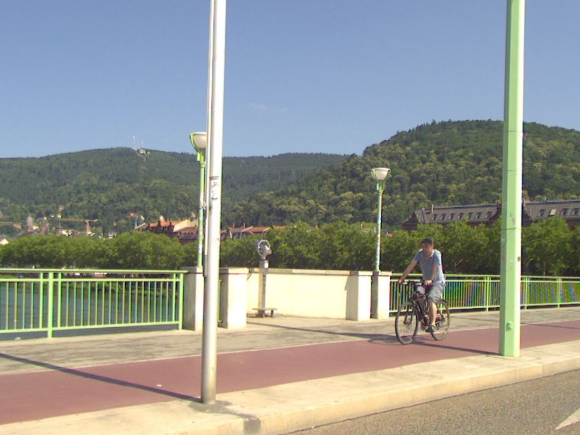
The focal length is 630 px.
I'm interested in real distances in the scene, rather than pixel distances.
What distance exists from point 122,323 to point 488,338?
664cm

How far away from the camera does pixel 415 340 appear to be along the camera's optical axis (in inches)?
429

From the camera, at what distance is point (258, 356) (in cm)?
865

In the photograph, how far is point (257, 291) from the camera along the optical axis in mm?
14673

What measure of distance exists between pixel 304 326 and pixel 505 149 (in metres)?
4.88

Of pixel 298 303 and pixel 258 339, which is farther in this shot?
pixel 298 303

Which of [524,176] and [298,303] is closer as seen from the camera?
[524,176]

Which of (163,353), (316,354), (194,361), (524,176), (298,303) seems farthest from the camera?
(298,303)

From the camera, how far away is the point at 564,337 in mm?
12722

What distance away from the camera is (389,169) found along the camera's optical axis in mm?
15345

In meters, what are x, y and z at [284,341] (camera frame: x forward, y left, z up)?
(10.20, 0.09, -1.94)

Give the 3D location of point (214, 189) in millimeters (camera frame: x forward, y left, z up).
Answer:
(5988, 724, 250)

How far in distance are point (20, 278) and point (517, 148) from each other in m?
7.89

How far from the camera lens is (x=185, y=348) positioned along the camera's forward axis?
8983mm

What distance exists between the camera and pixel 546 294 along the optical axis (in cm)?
2179

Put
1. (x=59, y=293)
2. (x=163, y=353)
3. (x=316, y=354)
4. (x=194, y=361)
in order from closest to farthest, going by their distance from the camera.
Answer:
1. (x=194, y=361)
2. (x=163, y=353)
3. (x=316, y=354)
4. (x=59, y=293)

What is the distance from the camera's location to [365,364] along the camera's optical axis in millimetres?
8386

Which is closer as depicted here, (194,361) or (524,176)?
(194,361)

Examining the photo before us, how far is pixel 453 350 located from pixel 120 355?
17.1ft

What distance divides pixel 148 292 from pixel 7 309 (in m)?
2.41

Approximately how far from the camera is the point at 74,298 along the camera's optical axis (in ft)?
32.0

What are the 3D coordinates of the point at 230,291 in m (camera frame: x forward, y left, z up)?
(11.79, 1.13, -1.35)

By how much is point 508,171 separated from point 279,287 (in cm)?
613
